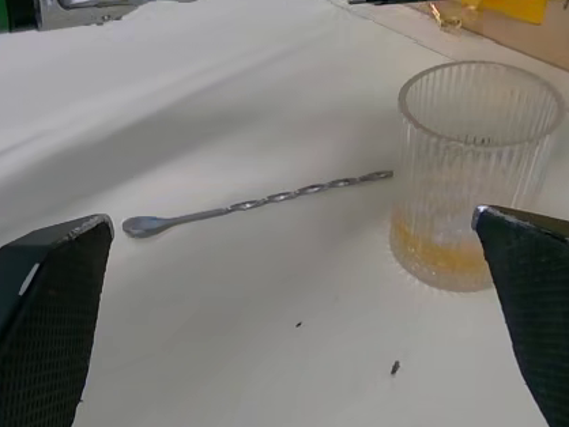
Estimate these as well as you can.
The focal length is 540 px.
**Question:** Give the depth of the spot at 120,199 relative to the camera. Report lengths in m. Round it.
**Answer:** 0.35

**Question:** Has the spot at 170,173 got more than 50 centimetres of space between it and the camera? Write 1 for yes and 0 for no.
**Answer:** 0

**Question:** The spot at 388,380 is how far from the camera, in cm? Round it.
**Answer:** 25

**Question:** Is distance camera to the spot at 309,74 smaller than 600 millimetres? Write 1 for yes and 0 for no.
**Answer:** 1

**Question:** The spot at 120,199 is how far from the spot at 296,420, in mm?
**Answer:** 189

